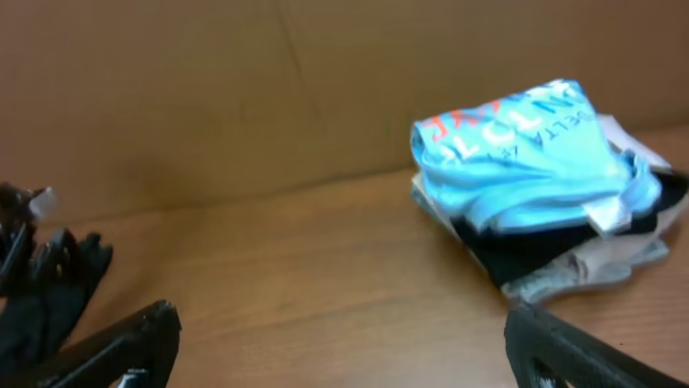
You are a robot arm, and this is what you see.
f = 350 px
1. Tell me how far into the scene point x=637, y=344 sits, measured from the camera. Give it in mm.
About 374 millimeters
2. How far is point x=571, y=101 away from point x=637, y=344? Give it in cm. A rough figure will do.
About 27 centimeters
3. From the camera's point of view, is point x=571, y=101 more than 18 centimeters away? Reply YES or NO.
YES
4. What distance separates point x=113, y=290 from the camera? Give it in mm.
About 642 millimeters
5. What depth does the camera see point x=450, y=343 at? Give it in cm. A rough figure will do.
About 43 centimeters
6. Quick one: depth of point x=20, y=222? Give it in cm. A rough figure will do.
About 42 centimeters
